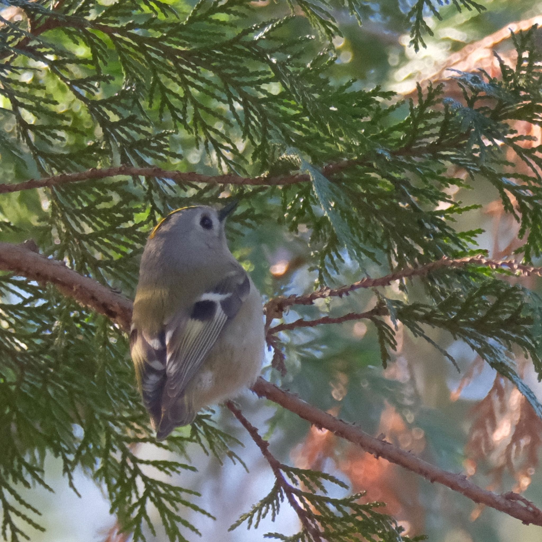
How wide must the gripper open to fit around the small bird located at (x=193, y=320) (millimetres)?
41 mm
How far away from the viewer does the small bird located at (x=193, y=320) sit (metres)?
0.294 m
